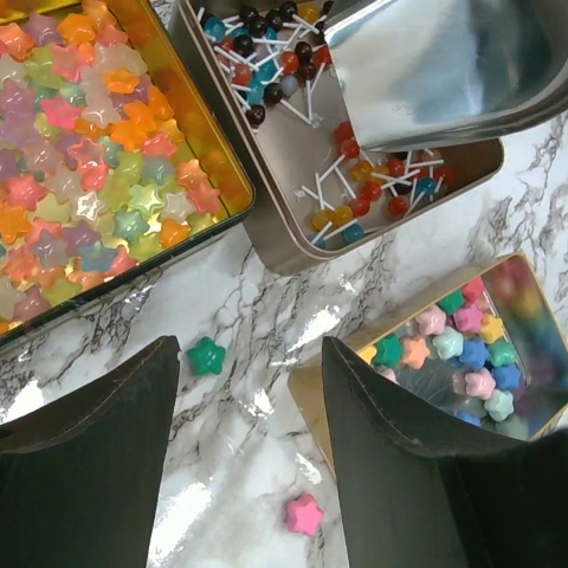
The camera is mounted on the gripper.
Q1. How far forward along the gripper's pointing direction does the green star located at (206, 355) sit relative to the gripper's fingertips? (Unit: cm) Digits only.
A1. 6.6

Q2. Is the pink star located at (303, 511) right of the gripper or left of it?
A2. right

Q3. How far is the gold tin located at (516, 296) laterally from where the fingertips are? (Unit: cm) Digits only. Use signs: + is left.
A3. -20.3

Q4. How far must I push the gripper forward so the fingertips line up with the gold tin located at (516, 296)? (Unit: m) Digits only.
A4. 0.145

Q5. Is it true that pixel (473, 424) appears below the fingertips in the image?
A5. yes

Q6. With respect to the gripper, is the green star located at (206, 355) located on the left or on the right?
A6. left

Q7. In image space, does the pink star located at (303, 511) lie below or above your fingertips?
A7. below

